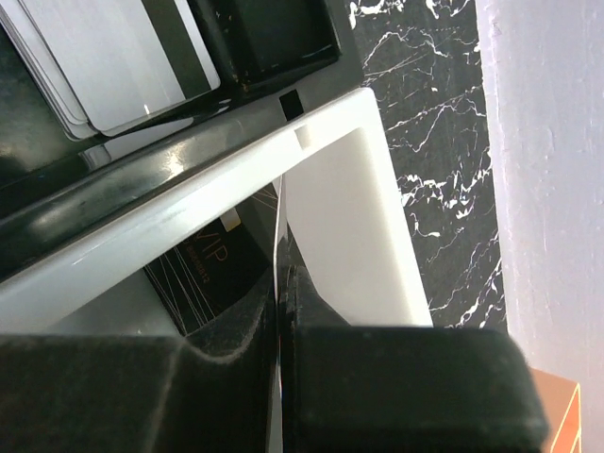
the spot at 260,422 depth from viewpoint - 68 millimeters
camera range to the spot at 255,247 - 168 millimeters
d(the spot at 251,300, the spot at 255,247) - 68 millimeters
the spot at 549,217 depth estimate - 386 millimeters
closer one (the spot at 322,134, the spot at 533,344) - the spot at 322,134
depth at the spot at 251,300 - 101 millimeters
